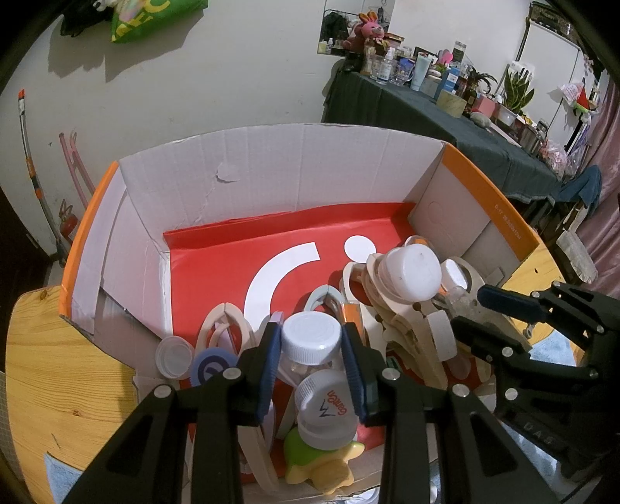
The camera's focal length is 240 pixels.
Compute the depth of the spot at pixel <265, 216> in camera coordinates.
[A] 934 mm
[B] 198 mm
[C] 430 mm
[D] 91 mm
B
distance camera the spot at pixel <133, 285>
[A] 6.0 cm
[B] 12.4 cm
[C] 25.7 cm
B
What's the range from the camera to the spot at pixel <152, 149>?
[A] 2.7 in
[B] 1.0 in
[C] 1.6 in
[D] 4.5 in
D
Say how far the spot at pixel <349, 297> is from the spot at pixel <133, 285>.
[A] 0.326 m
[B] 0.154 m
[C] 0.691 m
B
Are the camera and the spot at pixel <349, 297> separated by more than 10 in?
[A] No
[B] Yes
A
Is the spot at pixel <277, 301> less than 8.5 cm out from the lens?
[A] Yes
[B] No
B
